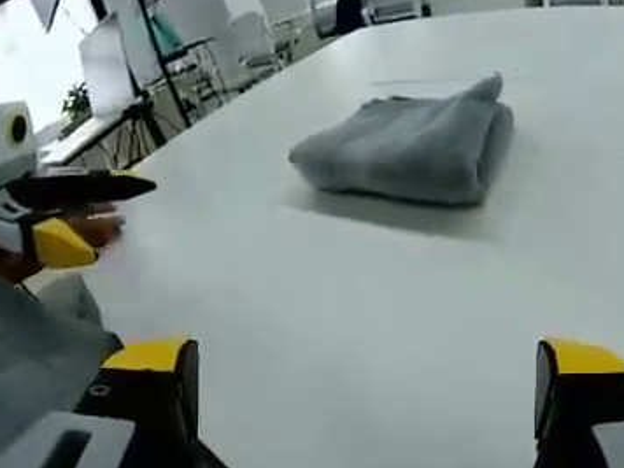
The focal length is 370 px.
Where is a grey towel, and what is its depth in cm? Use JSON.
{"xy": [404, 148], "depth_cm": 31.5}
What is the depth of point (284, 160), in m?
0.507
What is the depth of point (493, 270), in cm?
24.4
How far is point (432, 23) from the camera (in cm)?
105.1
